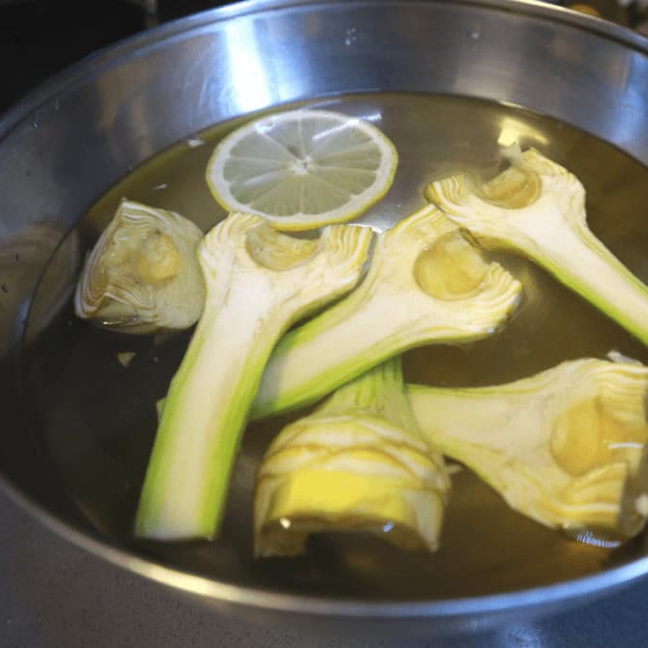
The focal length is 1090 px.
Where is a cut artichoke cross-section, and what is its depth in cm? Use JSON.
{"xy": [234, 359], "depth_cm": 28.8}
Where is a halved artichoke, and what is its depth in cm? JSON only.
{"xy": [142, 273], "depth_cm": 31.2}
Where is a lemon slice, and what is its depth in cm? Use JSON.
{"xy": [302, 168], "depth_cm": 35.9}
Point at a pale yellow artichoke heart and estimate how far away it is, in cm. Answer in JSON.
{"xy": [571, 251], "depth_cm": 32.1}
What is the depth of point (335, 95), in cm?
39.0
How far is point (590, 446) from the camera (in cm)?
27.3
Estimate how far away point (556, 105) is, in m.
0.381
